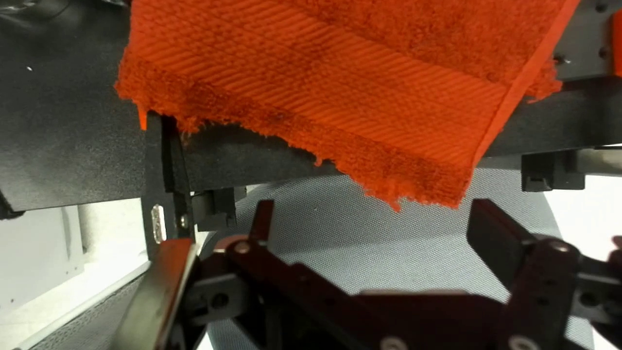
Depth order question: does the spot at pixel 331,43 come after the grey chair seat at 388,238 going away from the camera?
No.
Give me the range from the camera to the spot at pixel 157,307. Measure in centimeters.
About 8.6 cm.
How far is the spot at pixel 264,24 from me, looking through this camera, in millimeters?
About 182 mm.
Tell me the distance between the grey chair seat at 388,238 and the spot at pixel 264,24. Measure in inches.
About 13.4 in.
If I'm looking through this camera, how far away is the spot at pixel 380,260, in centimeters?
About 45.8 cm.
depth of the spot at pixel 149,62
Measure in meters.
About 0.174 m.
